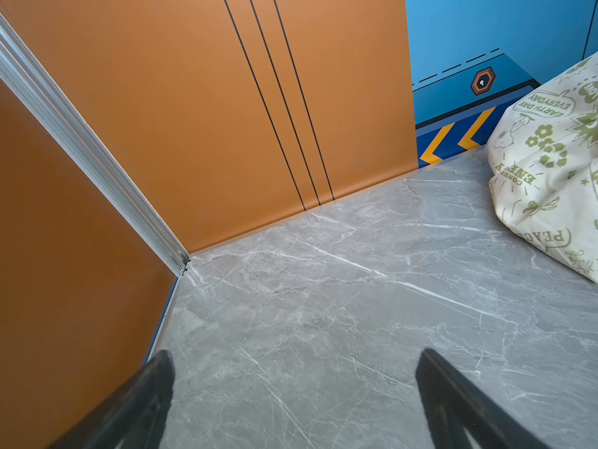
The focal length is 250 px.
The alignment correction needed for the white cloth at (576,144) in the end effector's frame is thirty-four centimetres to the right and three centimetres up.
